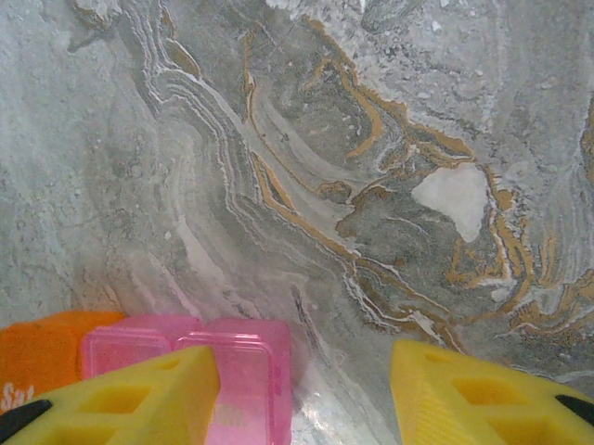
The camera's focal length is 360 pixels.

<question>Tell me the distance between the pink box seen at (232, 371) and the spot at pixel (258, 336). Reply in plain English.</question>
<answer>The distance is about 1.2 centimeters.</answer>
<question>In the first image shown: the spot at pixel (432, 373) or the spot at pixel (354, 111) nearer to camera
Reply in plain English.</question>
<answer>The spot at pixel (432, 373) is closer.</answer>
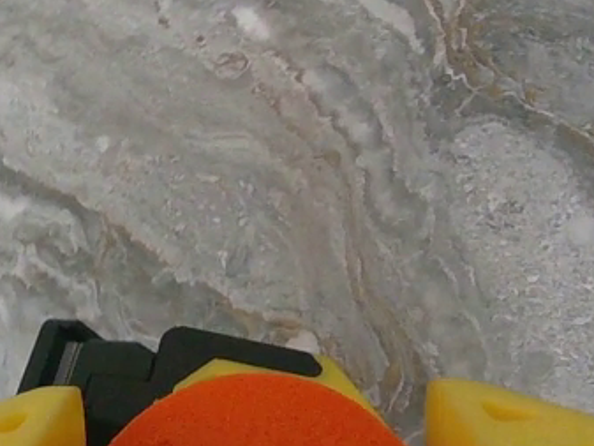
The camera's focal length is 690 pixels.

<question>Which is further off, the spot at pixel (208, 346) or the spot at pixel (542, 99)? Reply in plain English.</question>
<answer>The spot at pixel (542, 99), it's more distant.</answer>
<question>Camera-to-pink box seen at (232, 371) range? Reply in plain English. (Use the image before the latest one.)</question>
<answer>That's 9.8 centimeters.</answer>
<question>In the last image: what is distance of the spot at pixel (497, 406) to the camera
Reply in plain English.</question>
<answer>Maybe 8.6 centimeters.</answer>
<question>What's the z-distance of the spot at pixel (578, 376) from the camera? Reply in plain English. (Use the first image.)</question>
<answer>Estimated at 9.7 centimeters.</answer>
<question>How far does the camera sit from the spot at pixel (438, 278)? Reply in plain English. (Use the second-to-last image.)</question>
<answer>10.3 centimeters or so.</answer>
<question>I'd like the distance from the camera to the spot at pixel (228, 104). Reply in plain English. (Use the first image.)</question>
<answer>The depth is 11.3 centimeters.</answer>
